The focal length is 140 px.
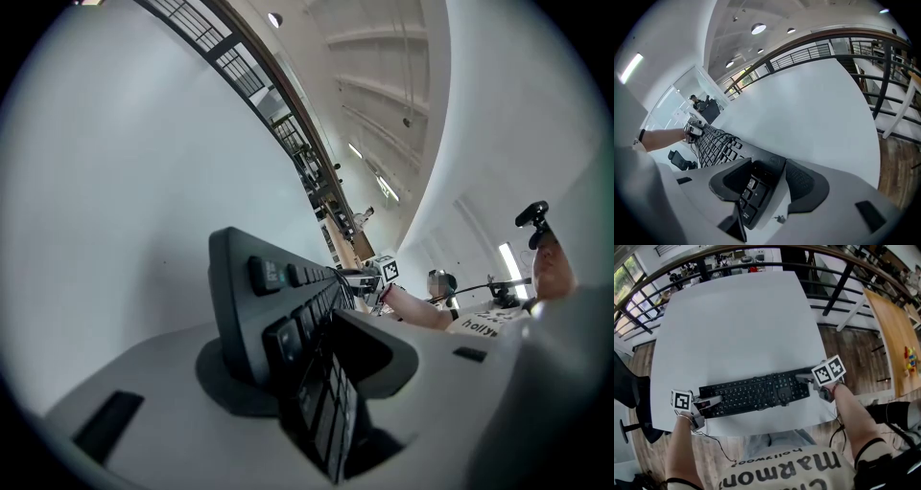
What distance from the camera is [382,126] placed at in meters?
3.285

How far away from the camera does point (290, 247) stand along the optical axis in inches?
11.12

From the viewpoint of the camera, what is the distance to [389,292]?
38.4cm

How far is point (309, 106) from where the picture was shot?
4327mm
